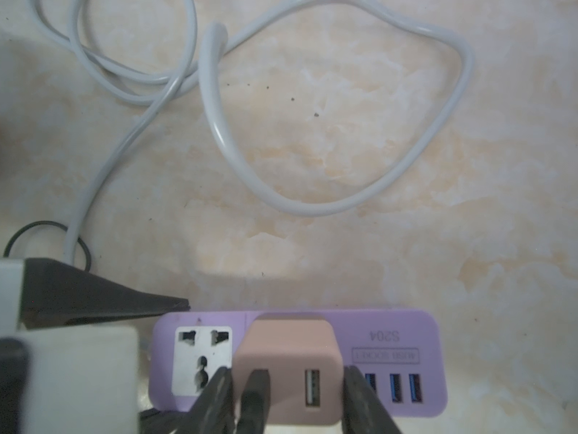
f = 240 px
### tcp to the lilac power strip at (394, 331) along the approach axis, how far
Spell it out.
Two centimetres

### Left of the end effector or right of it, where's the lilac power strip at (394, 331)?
Right

